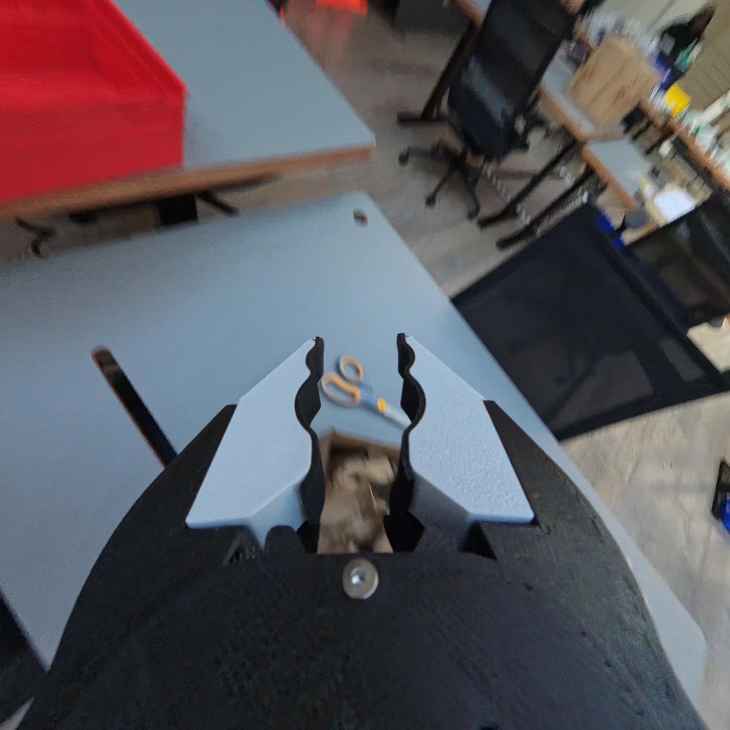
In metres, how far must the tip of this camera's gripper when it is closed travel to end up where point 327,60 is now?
3.120

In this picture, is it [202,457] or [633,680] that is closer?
[633,680]

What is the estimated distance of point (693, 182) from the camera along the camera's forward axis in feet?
12.906

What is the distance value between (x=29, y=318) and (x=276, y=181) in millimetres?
1556

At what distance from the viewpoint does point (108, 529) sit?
1.105 feet

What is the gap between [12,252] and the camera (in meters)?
1.051

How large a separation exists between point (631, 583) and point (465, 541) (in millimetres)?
27

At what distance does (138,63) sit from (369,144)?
1.246 feet

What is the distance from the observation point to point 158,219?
55.0cm

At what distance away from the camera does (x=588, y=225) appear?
0.586 m

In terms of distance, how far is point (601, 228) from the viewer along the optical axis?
576mm

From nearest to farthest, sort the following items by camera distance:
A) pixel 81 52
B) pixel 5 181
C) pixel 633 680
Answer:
pixel 633 680, pixel 5 181, pixel 81 52

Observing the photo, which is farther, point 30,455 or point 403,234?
point 403,234

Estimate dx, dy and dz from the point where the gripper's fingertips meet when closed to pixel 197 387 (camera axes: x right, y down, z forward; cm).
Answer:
(-22.8, 4.4, 26.8)

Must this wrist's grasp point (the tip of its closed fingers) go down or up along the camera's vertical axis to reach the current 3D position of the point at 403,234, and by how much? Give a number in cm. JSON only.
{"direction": "up", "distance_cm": 79.0}

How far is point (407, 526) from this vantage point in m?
0.344

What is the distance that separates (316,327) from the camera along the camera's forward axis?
0.528m

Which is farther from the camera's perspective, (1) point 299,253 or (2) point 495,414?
(1) point 299,253

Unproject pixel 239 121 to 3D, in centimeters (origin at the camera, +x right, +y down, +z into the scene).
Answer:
(-20.2, -39.1, 49.2)

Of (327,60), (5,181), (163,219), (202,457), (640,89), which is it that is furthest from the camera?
(327,60)

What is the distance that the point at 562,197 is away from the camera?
2.005 metres

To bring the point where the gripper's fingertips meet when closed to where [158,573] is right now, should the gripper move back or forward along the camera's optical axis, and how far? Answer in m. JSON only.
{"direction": "back", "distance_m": 0.099}

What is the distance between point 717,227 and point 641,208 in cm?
51.3

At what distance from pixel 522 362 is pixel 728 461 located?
302.6 centimetres

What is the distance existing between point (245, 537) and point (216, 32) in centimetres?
84.0

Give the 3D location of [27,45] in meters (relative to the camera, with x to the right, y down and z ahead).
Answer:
(-0.406, -0.385, 0.368)

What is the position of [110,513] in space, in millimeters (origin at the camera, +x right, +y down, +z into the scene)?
(-284, 165, 342)
